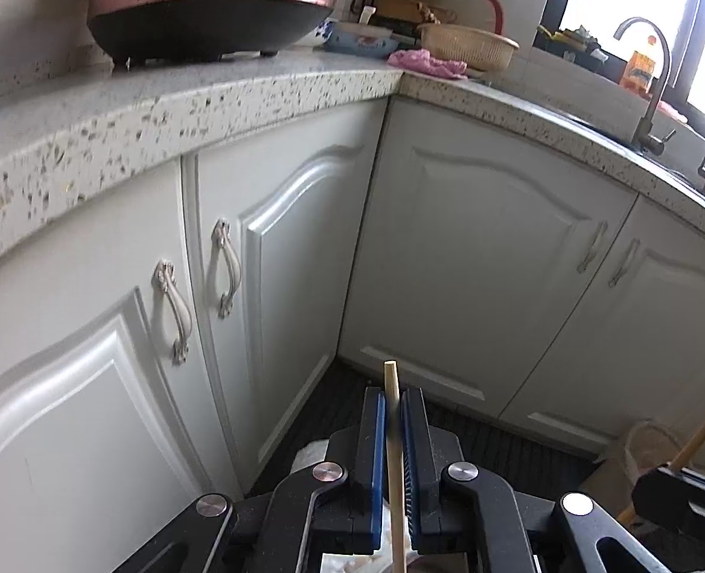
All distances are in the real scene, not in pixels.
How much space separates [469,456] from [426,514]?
90.7 cm

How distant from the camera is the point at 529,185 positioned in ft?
1.828

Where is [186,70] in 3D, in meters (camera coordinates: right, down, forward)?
(-0.155, -0.198, 0.275)

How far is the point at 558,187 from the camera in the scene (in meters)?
0.534

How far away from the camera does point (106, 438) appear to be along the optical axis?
23.6cm

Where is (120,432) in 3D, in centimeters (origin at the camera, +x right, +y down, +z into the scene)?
(-20.0, 11.7, 25.3)

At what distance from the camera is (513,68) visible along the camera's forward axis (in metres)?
0.891

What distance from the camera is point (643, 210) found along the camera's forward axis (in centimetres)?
47.8

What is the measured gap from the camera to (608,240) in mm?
536

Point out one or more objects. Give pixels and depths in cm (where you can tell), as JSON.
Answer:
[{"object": "pale chopstick", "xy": [395, 461]}, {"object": "tap", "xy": [652, 110], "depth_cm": 66.3}, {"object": "speckled stone table", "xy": [154, 105], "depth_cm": 16.8}]

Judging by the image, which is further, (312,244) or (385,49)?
(385,49)

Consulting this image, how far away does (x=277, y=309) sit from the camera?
510 mm

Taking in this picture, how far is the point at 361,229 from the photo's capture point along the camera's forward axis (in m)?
0.744

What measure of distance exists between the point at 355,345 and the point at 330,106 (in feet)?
2.124

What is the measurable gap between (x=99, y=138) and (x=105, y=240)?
71 mm

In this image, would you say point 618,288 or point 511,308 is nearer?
point 618,288

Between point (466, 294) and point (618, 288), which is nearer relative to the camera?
point (618, 288)

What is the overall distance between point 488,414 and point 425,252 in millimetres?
480
